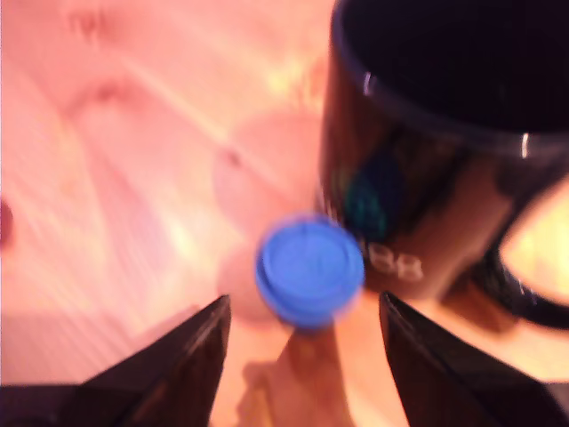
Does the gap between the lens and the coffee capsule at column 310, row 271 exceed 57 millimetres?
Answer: yes
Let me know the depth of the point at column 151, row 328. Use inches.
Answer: around 6.7 inches
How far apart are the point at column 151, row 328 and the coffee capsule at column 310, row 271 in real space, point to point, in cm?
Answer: around 8.1 centimetres
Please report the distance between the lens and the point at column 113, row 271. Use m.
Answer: around 0.186 metres
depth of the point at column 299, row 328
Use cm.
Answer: around 16.9 centimetres
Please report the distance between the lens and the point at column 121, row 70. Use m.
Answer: around 0.270 metres
